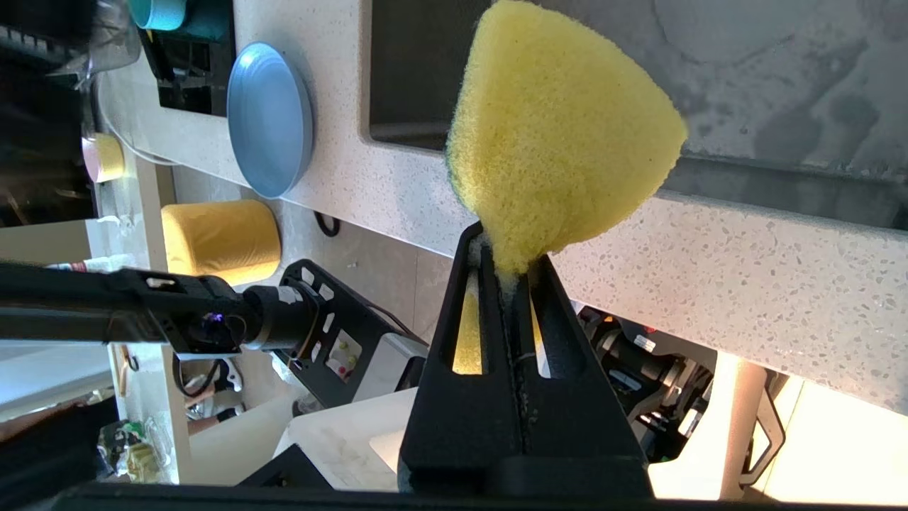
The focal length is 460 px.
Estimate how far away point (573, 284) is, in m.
0.38
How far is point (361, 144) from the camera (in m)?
0.52
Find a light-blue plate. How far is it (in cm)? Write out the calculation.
Pixel: (269, 108)
Edges: (267, 44), (272, 198)
Size in pixels = √((272 − 267)² + (198 − 44)²) = 154 px
Actual size ≈ 19.4 cm
Distance from the camera = focal length × actual size ÷ size in pixels = 460 × 19.4 ÷ 154 = 57.9 cm
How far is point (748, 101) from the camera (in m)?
0.44
